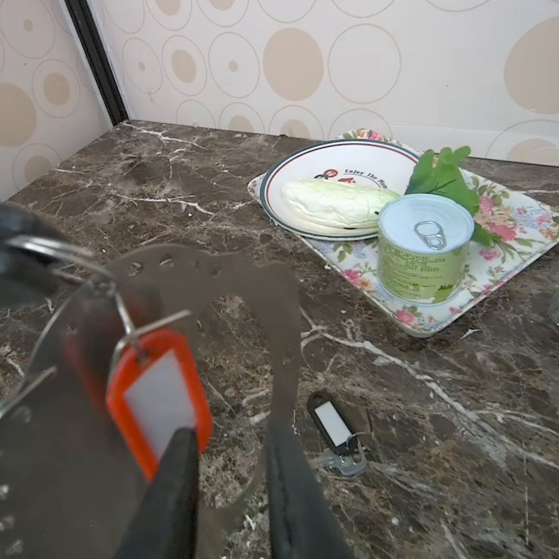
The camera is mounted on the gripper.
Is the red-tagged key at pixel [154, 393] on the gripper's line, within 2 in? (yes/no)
yes
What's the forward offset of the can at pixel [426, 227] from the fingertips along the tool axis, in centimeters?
about 23.1 cm
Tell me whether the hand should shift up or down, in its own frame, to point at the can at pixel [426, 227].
down
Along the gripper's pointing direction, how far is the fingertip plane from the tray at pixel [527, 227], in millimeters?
about 282 mm
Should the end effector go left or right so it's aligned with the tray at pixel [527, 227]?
right
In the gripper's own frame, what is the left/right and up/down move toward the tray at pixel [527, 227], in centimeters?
right by 30.1 cm and down by 8.9 cm
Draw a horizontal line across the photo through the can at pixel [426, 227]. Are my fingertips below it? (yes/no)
yes
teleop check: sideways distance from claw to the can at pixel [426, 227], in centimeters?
right by 17.0 cm
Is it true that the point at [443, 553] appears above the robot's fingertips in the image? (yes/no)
no
